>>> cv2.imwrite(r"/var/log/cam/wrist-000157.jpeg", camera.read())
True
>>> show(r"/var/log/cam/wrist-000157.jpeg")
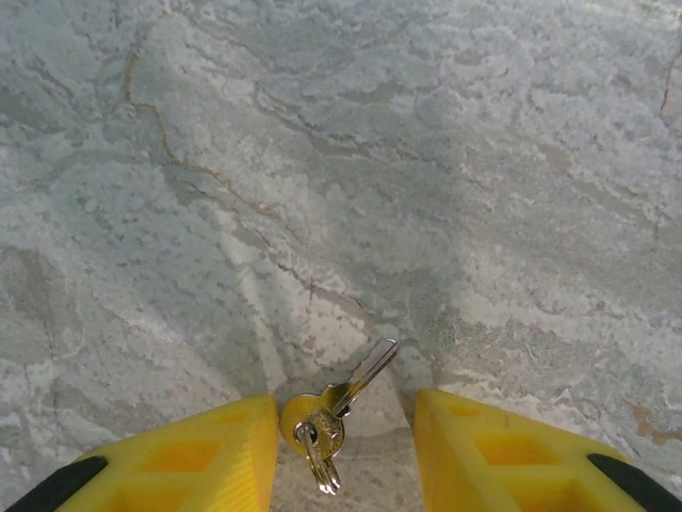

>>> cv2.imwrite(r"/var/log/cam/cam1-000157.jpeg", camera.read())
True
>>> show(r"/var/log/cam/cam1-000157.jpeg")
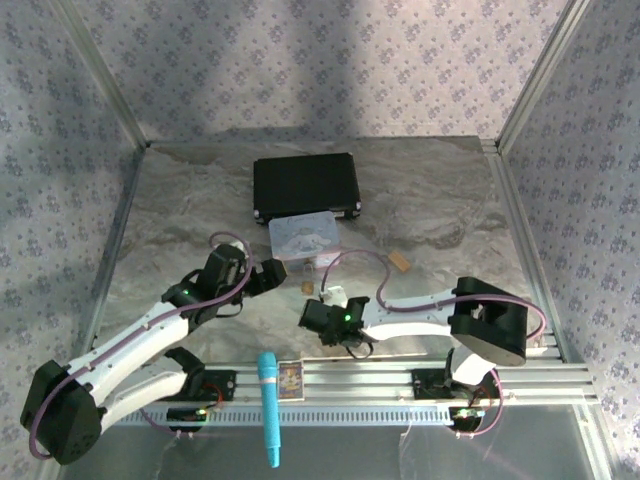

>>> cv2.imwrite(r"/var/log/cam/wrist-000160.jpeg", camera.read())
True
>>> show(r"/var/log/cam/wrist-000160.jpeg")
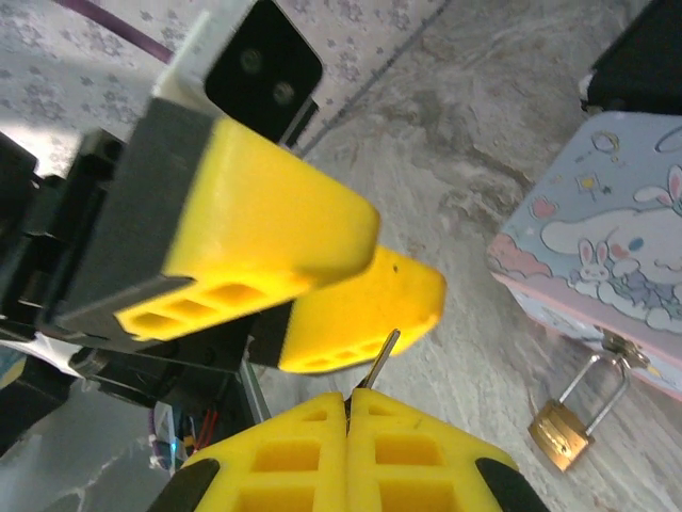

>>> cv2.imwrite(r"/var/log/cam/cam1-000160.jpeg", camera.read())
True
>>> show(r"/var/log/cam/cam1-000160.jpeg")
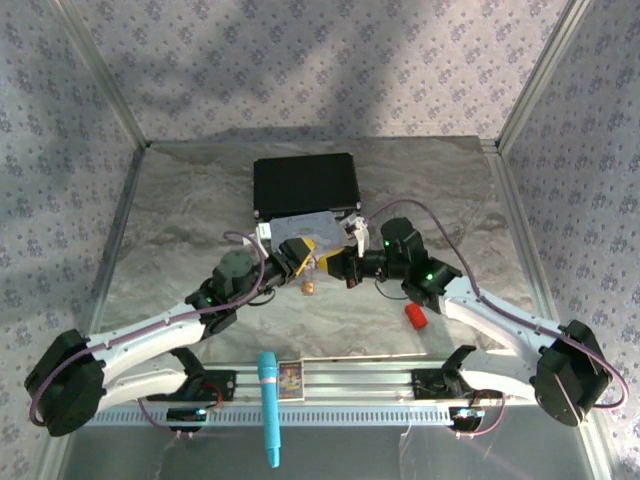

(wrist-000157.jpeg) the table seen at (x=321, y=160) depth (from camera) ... 9.0cm.
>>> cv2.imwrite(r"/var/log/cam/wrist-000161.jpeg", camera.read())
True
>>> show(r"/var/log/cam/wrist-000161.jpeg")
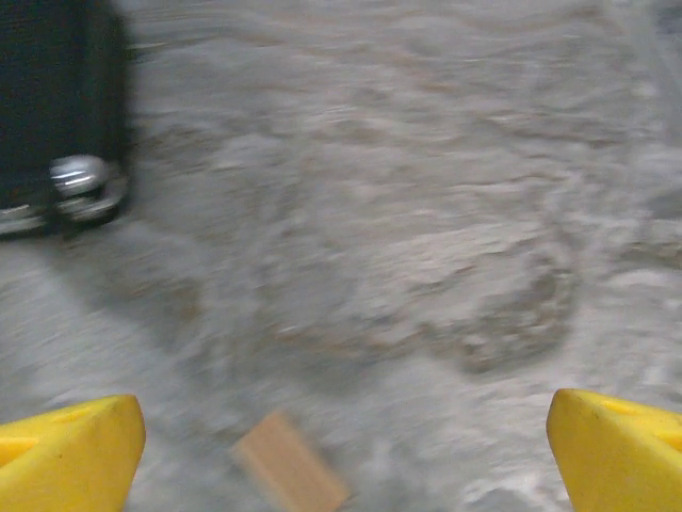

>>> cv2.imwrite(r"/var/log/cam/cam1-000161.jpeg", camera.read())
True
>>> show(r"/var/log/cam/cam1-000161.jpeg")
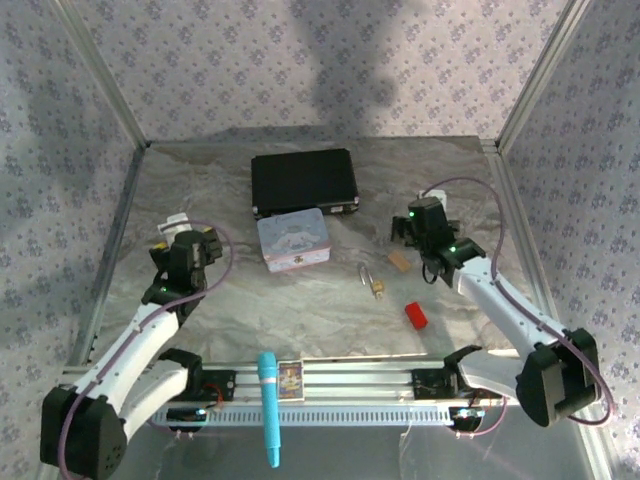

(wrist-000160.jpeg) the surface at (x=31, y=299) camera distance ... 11.0cm.
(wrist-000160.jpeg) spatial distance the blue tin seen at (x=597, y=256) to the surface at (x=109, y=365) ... 37.1cm.
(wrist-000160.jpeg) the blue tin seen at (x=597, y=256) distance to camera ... 21.8cm.
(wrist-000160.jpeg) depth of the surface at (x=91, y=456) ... 55.3cm.
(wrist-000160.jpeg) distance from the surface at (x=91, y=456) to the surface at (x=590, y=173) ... 65.5cm.
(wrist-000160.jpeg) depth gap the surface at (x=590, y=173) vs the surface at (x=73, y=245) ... 13.5cm.
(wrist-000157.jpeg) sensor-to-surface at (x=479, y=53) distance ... 8.6cm.
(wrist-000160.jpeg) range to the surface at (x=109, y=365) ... 35.1cm.
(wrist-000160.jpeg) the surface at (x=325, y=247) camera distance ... 8.2cm.
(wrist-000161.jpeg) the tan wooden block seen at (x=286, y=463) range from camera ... 22.1cm.
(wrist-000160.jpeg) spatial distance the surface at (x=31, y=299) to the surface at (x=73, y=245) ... 1.8cm.
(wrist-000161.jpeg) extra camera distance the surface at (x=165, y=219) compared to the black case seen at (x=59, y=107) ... 4.7cm.
